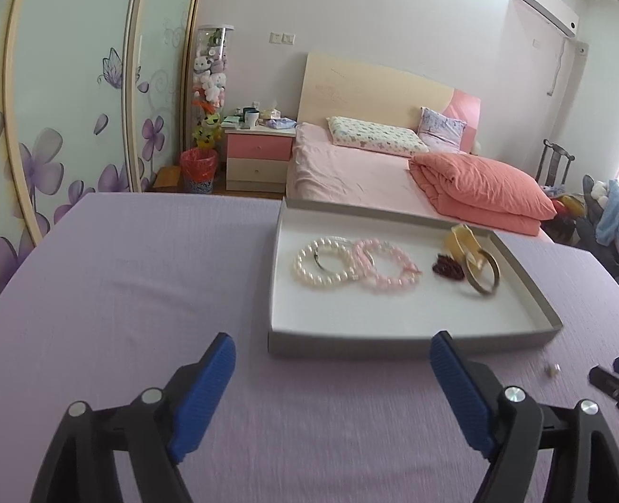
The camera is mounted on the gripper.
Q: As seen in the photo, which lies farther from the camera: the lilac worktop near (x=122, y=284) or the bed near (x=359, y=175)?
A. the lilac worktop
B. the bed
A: B
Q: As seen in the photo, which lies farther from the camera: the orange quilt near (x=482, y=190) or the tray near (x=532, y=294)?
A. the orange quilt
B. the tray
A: A
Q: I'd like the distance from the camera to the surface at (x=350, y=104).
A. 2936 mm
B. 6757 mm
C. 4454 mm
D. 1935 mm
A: D
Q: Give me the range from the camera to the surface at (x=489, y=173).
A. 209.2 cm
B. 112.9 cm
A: B
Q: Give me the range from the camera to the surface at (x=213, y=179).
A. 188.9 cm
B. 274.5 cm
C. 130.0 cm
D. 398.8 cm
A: A
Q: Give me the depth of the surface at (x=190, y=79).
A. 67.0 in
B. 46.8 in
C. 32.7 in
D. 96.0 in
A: A
